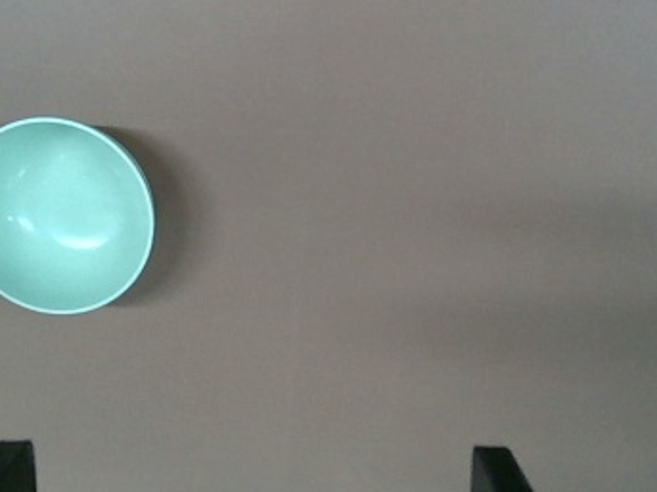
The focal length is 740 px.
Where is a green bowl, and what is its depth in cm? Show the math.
Pixel: (50, 207)
Edge pixels: (54, 119), (54, 313)
Size in pixels = 313 - 119 = 194 px
Actual size ≈ 13.3 cm
Distance = focal length × actual size / size in pixels = 740 × 13.3 / 194 = 50.7 cm
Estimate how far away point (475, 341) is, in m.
0.55
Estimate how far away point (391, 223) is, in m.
0.54
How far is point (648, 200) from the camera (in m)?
0.52
